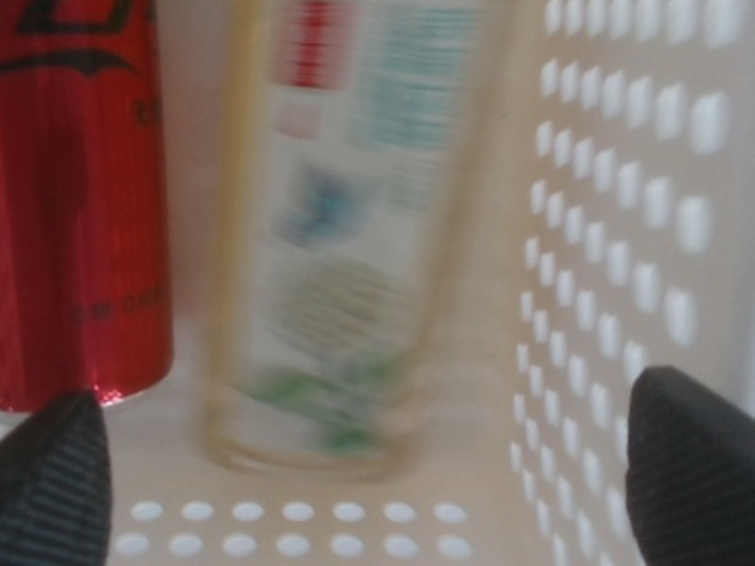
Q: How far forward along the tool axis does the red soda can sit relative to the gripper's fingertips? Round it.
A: Moving straight along its axis, the tool tip reaches the level of the red soda can after 9 centimetres.
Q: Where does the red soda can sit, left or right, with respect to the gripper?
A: The red soda can is positioned to the gripper's left.
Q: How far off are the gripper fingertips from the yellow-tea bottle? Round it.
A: Distance from the fingertips to the yellow-tea bottle: 10 centimetres.
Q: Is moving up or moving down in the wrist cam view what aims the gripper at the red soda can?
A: Judging by the wrist camera, the tool tip reaches alignment with the red soda can by moving up.
